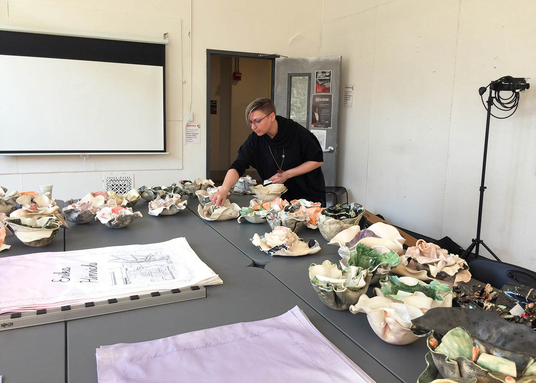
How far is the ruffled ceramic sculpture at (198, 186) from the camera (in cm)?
261.3
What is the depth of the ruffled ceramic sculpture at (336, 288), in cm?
102.3
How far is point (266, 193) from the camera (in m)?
2.402
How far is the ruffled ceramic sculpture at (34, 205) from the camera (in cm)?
174.6
